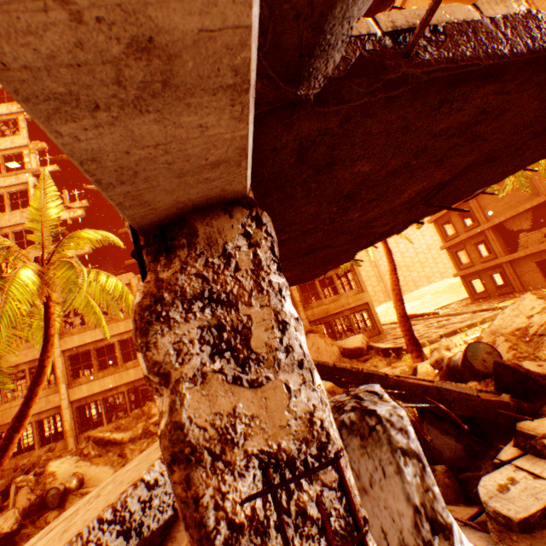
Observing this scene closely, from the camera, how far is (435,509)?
1393 millimetres

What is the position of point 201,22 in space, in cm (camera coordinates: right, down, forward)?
(-12, -42, 45)

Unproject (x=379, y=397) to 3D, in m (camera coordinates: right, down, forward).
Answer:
(0.75, 0.88, 1.94)

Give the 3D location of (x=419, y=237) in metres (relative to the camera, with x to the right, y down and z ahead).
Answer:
(38.99, -9.43, 72.75)

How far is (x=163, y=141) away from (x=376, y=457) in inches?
71.8

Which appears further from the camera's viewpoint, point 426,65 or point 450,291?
point 450,291

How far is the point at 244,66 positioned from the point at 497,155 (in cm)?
286

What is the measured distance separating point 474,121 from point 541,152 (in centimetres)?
169

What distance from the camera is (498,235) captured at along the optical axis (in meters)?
23.1

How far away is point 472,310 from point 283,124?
2068cm

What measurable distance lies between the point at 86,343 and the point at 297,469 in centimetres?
1995

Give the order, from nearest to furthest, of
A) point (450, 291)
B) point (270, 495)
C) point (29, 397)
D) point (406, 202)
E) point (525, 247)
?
point (270, 495)
point (406, 202)
point (29, 397)
point (525, 247)
point (450, 291)

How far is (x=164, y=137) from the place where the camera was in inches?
25.7

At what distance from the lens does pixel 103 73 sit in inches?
18.9

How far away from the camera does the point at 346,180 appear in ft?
6.06

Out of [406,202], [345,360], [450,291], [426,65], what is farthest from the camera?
[450,291]

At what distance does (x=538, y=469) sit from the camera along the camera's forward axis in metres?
2.41

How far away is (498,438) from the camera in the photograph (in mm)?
3678

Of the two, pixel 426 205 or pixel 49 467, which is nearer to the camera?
pixel 426 205

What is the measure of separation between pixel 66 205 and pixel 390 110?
919 inches

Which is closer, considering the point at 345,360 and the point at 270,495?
the point at 270,495

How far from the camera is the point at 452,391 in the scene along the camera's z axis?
12.0ft

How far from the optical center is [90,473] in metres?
9.12
